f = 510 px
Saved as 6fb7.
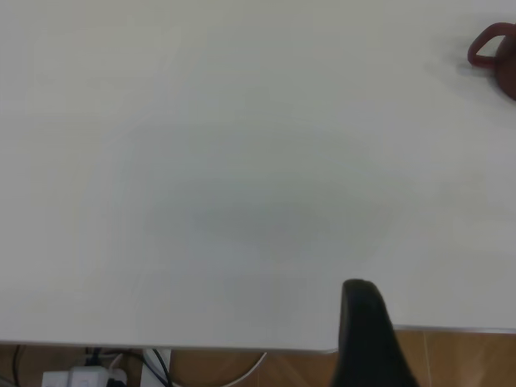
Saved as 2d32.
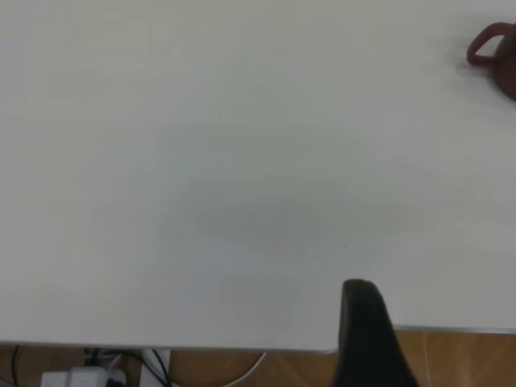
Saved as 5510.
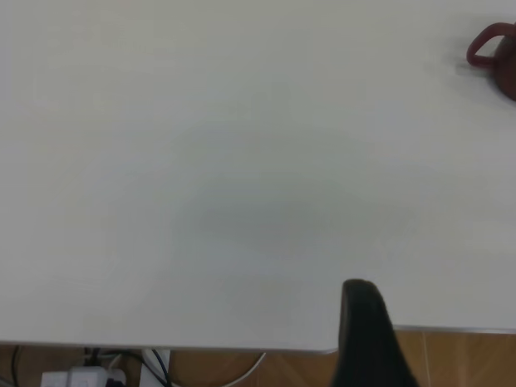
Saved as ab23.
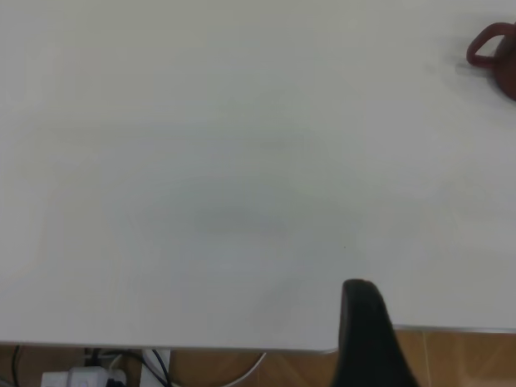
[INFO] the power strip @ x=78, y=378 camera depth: 155.8 centimeters
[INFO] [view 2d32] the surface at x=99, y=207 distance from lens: 50.9 centimeters
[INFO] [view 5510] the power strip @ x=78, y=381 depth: 155.1 centimeters
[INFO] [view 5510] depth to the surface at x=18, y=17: 60.8 centimeters
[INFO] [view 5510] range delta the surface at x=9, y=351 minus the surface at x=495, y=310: 121.2 centimeters
